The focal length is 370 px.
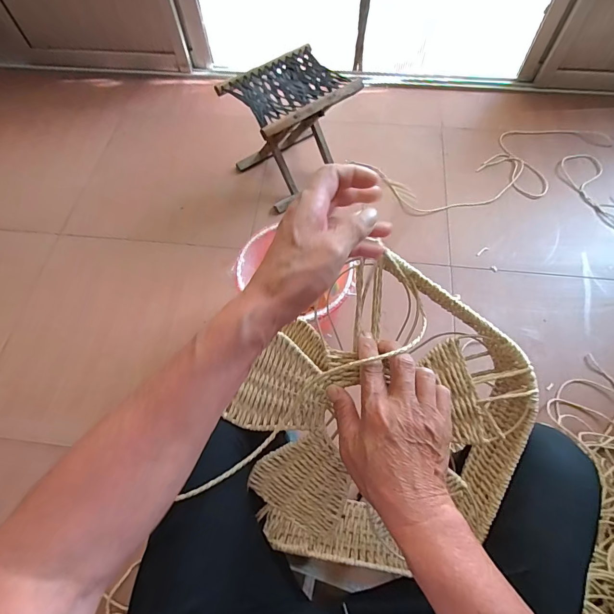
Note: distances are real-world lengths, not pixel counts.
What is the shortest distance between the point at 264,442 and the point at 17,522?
0.213 meters

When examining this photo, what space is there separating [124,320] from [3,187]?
2.257 ft

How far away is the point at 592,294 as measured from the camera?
1002 millimetres

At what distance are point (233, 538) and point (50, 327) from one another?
2.864 ft

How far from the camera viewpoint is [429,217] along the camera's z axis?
111.9 cm

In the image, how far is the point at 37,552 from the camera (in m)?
0.230

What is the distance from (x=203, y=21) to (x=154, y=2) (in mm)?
166

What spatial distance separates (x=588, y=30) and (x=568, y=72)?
12.1 centimetres

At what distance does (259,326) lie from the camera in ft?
0.937

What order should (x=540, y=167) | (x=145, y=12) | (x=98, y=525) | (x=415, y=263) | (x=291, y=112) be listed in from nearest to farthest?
(x=98, y=525) < (x=291, y=112) < (x=415, y=263) < (x=540, y=167) < (x=145, y=12)

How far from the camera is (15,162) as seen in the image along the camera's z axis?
126.6cm

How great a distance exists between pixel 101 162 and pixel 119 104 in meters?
0.334

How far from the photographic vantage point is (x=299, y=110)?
3.105 ft

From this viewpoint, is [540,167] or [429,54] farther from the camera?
[429,54]

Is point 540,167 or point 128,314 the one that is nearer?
point 128,314

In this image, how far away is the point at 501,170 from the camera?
1.194 meters

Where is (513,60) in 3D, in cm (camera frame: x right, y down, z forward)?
(73.1, -87.0, 131.6)

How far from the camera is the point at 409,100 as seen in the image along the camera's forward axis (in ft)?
4.389

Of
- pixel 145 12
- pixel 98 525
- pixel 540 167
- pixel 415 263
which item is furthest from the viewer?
pixel 145 12

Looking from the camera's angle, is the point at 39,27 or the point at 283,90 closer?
the point at 283,90

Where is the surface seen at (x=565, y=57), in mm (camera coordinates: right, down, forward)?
(867, -836, 1249)

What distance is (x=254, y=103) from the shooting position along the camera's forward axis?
976 millimetres

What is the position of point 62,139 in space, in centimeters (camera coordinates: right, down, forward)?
(-88.5, -60.7, 134.6)
